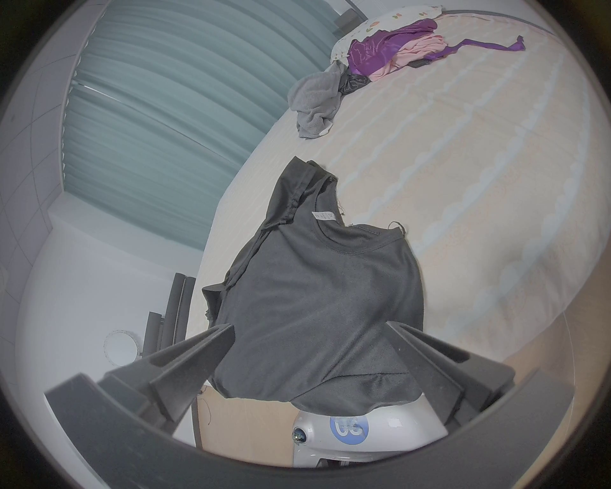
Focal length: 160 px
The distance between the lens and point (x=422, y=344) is six centimetres.
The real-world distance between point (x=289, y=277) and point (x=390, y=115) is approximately thirty-three centimetres.
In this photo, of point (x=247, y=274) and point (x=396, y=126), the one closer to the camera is point (x=396, y=126).
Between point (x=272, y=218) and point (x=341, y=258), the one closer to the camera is point (x=341, y=258).
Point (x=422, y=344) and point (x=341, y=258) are fourteen centimetres apart.
